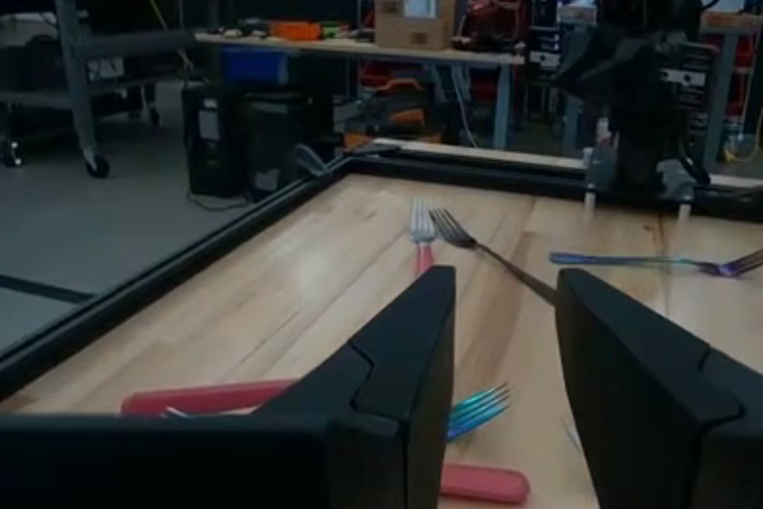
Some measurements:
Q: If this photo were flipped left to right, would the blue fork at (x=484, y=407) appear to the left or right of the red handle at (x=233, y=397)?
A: left
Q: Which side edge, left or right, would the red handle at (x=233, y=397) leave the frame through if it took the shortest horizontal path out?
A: left
